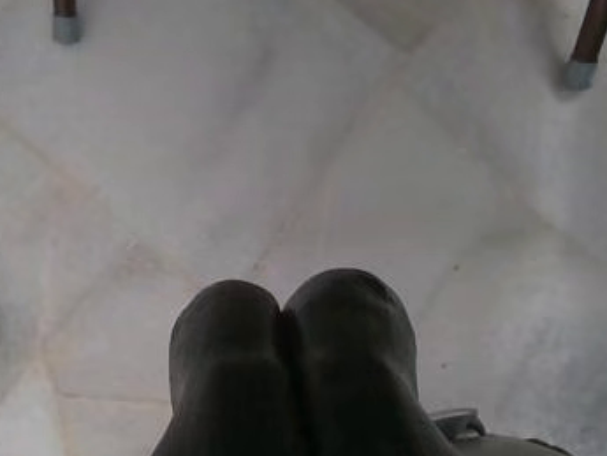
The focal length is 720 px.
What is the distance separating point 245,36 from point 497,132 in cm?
23.0

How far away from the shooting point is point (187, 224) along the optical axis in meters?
0.623

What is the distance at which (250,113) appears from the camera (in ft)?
2.087

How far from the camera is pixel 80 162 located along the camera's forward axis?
0.629 metres

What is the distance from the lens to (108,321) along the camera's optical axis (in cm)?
61.3

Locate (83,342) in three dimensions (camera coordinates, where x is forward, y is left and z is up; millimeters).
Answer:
(612, 191, -99)

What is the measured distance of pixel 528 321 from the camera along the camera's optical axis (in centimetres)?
62.0

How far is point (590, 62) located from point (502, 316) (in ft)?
0.705

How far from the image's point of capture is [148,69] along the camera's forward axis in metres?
0.639

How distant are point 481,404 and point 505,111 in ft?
0.807

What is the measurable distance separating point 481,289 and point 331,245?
5.10 inches

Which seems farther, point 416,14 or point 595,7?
point 416,14

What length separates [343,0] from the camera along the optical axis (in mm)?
651

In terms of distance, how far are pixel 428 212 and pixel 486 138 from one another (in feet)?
0.259

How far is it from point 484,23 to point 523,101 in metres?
0.074

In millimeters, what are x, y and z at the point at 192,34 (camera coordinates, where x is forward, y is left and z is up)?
(644, 97, 168)

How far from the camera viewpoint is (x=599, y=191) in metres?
0.634

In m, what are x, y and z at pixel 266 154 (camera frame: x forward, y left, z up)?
(0.632, 0.032, 0.063)

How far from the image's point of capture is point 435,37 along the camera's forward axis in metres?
0.648
